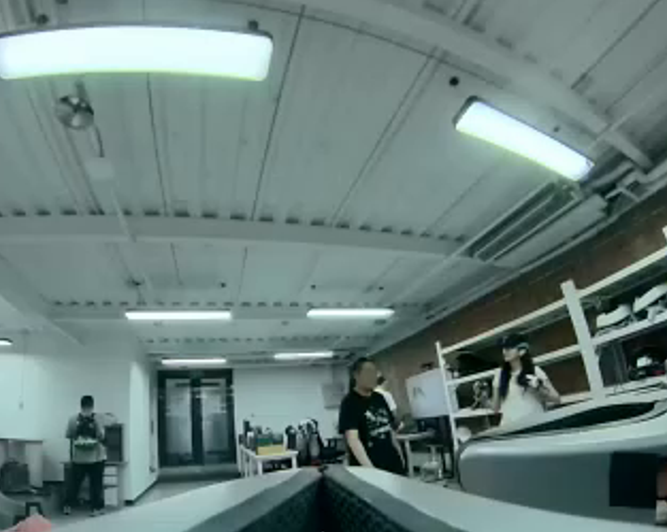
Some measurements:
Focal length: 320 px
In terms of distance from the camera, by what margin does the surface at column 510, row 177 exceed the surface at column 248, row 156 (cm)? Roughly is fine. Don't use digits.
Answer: fifty-three centimetres
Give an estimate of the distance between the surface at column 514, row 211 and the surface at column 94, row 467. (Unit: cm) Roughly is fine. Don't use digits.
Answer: five hundred ninety-nine centimetres
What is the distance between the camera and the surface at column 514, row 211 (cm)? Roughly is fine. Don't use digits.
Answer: two hundred eighty-four centimetres
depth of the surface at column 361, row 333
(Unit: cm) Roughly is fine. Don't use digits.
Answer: five hundred fifty-three centimetres
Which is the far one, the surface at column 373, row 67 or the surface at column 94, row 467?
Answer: the surface at column 94, row 467
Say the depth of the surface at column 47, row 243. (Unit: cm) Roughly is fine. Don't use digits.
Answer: two hundred fifty-four centimetres
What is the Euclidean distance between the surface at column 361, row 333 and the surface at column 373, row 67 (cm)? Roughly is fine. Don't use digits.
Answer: four hundred forty-six centimetres
